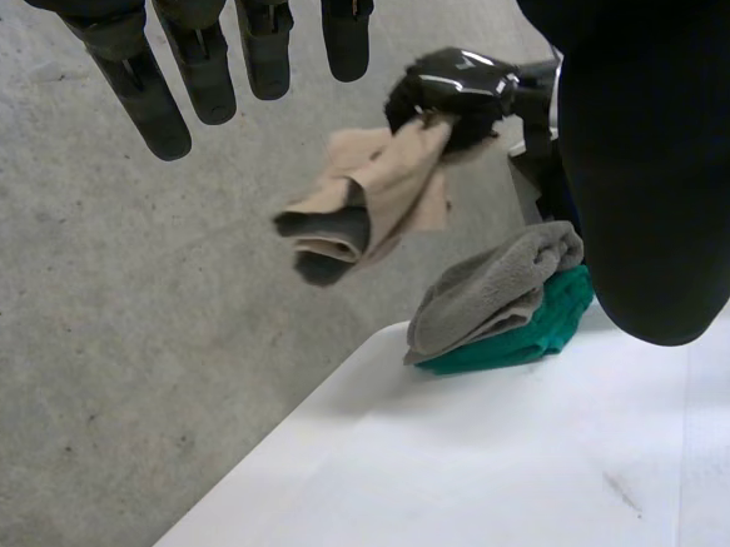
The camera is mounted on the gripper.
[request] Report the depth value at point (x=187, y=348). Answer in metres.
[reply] 0.673
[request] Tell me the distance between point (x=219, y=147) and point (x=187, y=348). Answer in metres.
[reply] 0.330
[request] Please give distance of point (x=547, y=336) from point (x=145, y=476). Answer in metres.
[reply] 0.505
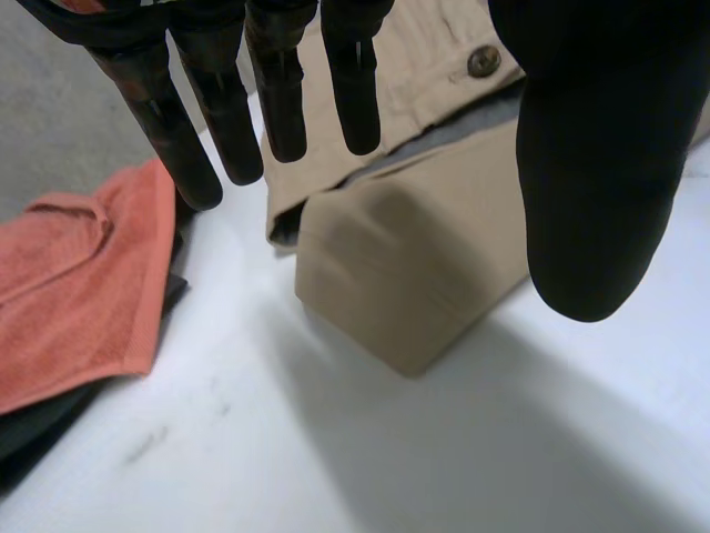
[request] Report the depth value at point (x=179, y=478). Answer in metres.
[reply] 0.196
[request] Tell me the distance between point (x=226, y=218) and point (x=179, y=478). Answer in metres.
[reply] 0.223
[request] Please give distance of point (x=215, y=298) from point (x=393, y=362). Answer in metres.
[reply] 0.145
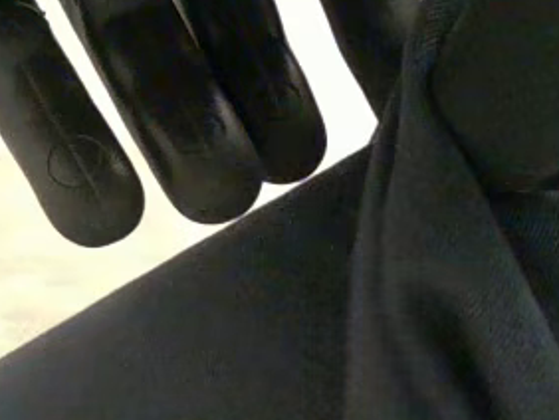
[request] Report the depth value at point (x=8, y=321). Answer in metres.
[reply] 0.552
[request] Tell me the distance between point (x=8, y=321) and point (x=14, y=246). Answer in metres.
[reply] 0.054
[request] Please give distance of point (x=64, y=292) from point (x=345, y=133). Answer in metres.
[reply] 0.300
